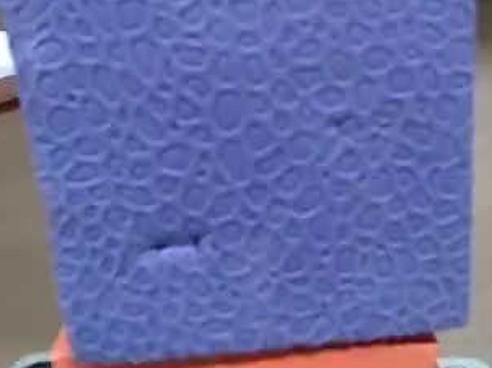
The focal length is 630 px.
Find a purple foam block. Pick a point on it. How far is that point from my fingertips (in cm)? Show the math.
Where the fingertips would meet: at (262, 315), depth ≈ 15.6 cm
Purple foam block: at (248, 88), depth ≈ 8.1 cm
Ahead = object depth - fingertip depth = 8.1 - 15.6 = -7.5 cm
Right of the fingertips ≈ 0.2 cm
Down from the fingertips ≈ -5.3 cm
Straight-line distance = sqrt(ahead^2 + right^2 + down^2) = sqrt((-7.5)^2 + 0.2^2 + (-5.3)^2) = 9.2 cm
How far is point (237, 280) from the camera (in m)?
0.090
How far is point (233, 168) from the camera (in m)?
0.085
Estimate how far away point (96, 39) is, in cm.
7.8
